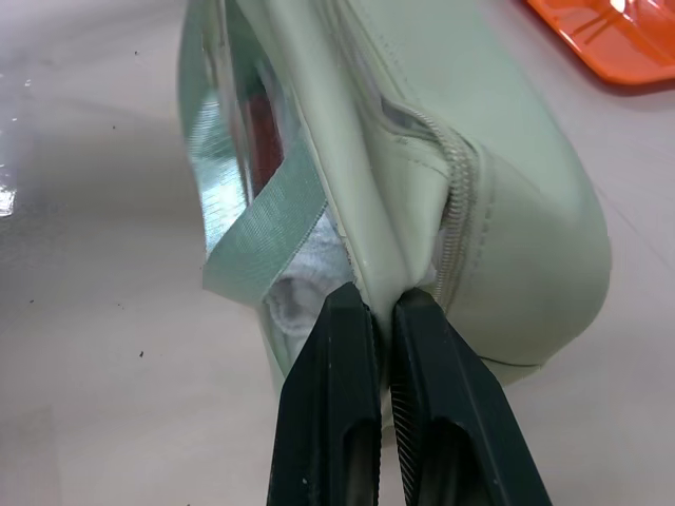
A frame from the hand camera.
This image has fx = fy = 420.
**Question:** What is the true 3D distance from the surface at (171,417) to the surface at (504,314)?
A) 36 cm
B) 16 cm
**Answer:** B

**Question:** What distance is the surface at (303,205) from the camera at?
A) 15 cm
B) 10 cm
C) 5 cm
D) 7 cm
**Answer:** B

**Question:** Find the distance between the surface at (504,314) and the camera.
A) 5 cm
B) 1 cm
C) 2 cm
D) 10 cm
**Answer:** D

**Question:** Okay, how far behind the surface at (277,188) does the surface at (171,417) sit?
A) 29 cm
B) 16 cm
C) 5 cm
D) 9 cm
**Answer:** D

